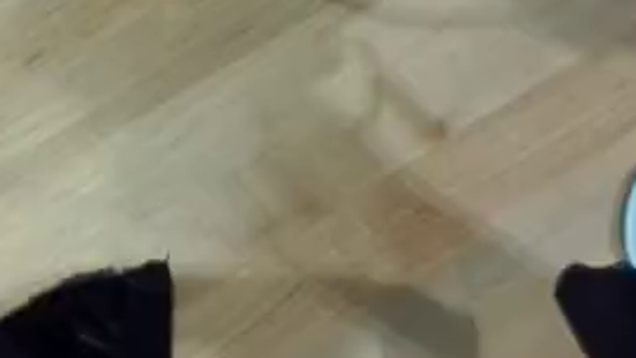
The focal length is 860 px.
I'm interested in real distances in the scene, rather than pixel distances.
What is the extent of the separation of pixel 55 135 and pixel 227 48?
0.10 metres

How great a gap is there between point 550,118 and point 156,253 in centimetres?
21.0

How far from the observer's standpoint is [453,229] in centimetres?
44.0

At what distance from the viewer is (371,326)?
0.42 meters

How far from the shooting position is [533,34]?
0.47 metres

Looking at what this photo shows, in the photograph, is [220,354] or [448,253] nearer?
[220,354]

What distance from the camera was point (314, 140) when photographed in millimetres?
439

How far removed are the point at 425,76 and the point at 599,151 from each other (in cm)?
9.4

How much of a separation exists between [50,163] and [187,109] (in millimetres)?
74

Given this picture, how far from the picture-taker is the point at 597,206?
456mm

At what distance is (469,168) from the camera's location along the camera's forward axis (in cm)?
44.9

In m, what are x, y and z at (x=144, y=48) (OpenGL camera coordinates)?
(-0.089, 0.067, -0.434)

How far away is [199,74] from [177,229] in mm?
81

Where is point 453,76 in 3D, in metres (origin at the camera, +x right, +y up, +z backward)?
(0.067, 0.052, -0.458)

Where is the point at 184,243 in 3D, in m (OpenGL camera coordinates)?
(-0.065, -0.032, -0.416)

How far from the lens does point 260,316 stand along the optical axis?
0.41 metres

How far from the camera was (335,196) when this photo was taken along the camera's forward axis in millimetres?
434

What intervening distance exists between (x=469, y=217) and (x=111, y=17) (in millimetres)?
207

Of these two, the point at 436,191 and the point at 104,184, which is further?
the point at 436,191

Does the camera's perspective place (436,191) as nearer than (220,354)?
No

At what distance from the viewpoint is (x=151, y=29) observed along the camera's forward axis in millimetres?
437
